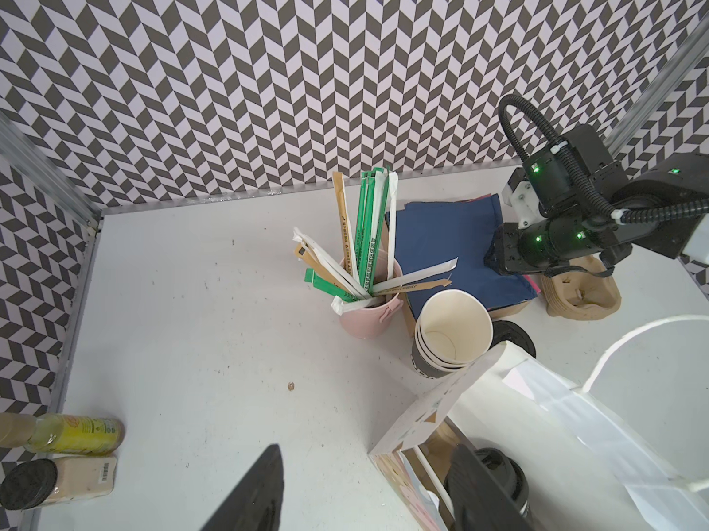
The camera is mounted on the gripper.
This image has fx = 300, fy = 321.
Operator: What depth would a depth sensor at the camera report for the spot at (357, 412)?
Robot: The camera is 0.435m from the spot at (357, 412).
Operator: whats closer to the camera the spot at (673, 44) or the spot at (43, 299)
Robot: the spot at (43, 299)
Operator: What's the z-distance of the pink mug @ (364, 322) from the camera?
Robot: 0.436m or so.
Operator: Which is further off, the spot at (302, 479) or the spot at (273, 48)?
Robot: I think the spot at (273, 48).
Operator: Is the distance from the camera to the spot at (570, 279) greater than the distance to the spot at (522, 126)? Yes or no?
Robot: No.
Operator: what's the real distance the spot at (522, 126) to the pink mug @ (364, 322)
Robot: Roughly 0.556m in a straight line.
